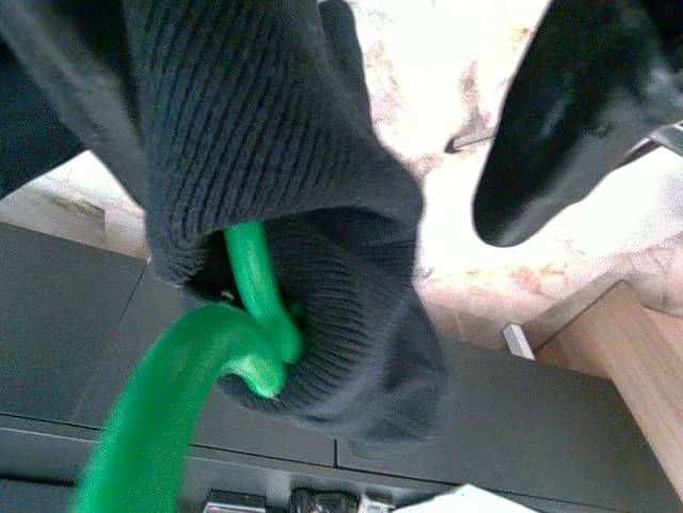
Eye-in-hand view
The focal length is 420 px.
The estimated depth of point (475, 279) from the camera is 1131 mm.
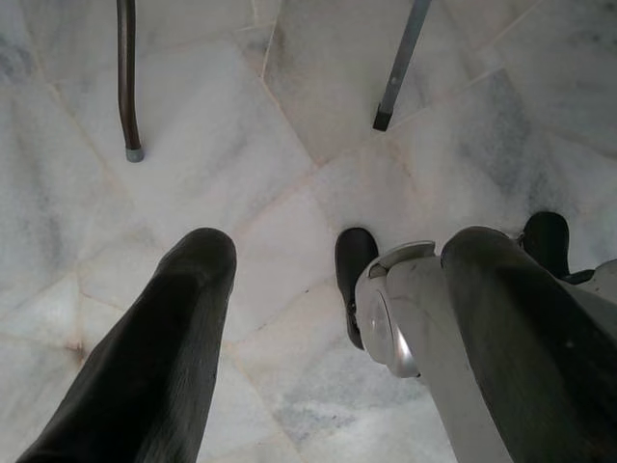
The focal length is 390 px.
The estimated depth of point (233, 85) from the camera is 600 mm.
